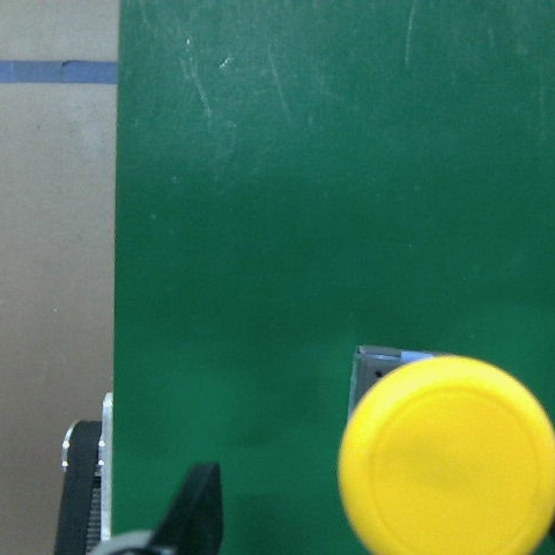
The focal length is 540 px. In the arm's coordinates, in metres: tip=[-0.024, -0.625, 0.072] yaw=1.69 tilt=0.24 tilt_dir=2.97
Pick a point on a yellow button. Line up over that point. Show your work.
Yellow button: at (450, 463)
Where the gripper would land: (381, 472)
Error right in the picture ~ 0.012 m
Error up in the picture ~ 0.010 m
Picture right, in the arm's axes = (cos(yaw), sin(yaw)) = (cos(1.69), sin(1.69)) = (-0.119, 0.993)
Picture up, in the arm's axes = (-sin(yaw), cos(yaw)) = (-0.993, -0.119)
Move = error right * picture right + error up * picture up = 0.012 * (-0.119, 0.993) + 0.010 * (-0.993, -0.119) = (-0.011, 0.011) m
New position = tip + move = (-0.024, -0.625) + (-0.011, 0.011) = (-0.035, -0.614) m
Length of the move = sqrt((-0.011)**2 + 0.011**2) = 0.016 m
Lined up to begin with (within 0.02 m)? 0.016 < 0.02, so yes
